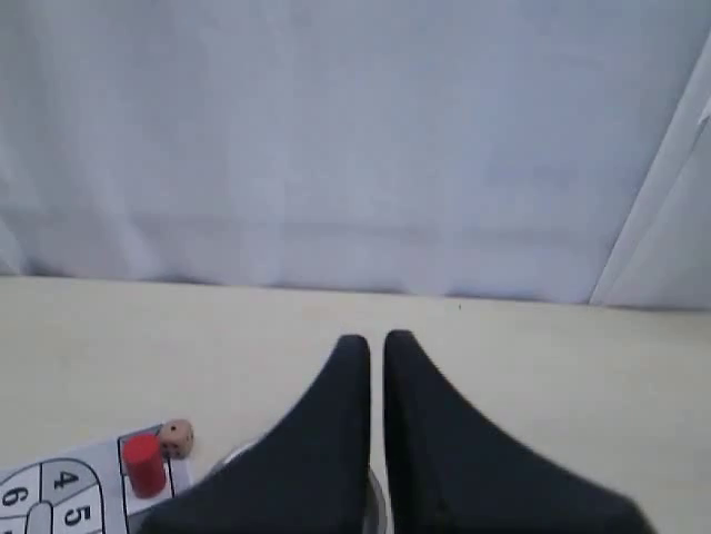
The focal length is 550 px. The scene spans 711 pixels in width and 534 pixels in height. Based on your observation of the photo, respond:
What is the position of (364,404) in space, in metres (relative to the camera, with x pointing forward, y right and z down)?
(0.092, 0.002, 0.027)

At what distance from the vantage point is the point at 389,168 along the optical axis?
742 mm

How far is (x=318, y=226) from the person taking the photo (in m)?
0.80

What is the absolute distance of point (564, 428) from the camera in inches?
25.68

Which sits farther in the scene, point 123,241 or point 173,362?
point 123,241

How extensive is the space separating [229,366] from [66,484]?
0.714 ft

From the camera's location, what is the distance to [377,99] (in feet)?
2.26

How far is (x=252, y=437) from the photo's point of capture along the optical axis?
626mm

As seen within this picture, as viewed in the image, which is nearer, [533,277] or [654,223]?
[654,223]

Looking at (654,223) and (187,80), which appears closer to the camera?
(187,80)

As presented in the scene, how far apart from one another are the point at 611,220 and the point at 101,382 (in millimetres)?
710

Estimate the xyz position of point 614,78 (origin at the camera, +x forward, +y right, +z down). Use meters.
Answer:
(0.659, 0.311, -0.198)

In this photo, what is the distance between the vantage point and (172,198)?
31.09 inches

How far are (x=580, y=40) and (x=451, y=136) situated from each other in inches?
7.10

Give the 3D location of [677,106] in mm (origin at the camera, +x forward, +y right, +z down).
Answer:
(672, 392, -168)

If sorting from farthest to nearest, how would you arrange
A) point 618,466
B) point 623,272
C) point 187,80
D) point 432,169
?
point 623,272 → point 432,169 → point 187,80 → point 618,466

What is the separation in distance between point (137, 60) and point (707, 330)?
0.87m

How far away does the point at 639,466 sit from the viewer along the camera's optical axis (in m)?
0.61

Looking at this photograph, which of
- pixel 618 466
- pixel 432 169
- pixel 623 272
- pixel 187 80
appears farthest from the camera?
pixel 623 272

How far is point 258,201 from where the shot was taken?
78.3 cm

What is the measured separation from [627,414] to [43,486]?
662 millimetres

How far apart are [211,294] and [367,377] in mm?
780

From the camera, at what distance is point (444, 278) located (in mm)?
843
